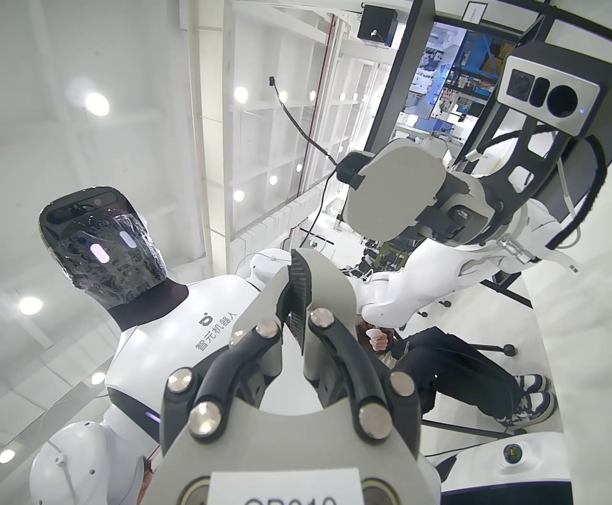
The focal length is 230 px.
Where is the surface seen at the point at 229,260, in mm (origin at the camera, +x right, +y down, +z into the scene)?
(-1093, 237, 3557)

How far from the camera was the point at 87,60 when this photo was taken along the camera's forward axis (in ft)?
6.110

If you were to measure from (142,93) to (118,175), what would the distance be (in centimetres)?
92.5

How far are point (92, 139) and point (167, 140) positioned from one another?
2.531 ft

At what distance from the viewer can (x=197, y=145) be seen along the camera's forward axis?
2854 millimetres

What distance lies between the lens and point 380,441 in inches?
2.10

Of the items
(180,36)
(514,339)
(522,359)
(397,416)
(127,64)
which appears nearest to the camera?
(397,416)

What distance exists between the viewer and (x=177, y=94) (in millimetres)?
2617

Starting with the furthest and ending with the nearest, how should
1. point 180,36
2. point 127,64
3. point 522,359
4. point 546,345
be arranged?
point 180,36 > point 127,64 > point 522,359 > point 546,345

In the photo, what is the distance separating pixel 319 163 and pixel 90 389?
529.0 cm

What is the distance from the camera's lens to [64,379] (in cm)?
259.9

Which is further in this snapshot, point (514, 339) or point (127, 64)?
point (127, 64)

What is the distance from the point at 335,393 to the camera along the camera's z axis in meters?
0.072

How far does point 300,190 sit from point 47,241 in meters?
4.807

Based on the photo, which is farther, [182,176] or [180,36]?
[182,176]

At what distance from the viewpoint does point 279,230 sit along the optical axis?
14.539 feet

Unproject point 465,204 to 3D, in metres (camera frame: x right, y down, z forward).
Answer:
(0.106, -0.026, 0.145)

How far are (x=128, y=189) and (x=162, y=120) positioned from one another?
904 mm

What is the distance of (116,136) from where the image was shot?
7.625 ft

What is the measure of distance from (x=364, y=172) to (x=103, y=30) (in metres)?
3.131

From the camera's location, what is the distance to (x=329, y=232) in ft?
15.718

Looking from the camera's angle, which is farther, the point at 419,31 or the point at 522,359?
the point at 522,359

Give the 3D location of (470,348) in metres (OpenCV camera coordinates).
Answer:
(0.634, 0.386, 0.833)
